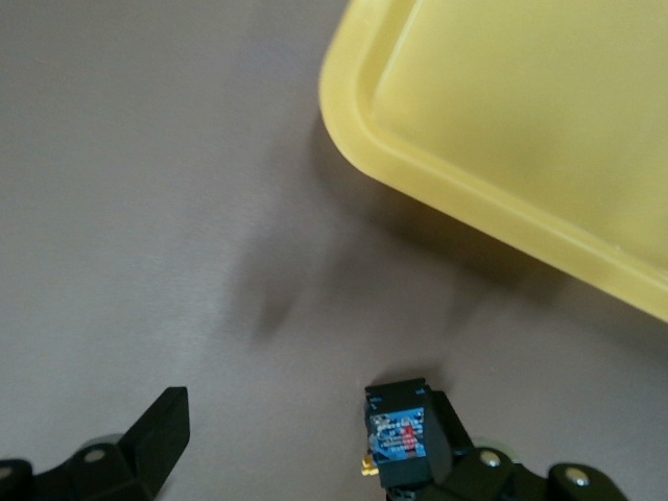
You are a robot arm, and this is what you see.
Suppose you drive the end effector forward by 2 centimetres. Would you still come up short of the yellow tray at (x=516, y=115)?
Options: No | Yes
Yes
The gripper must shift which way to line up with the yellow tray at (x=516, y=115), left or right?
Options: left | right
right
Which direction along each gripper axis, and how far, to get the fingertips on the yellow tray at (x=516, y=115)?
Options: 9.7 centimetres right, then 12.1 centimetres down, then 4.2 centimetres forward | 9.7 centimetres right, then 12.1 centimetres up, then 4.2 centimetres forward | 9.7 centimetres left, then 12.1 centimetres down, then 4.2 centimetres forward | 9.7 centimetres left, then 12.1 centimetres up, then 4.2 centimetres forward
9.7 centimetres right, then 12.1 centimetres up, then 4.2 centimetres forward
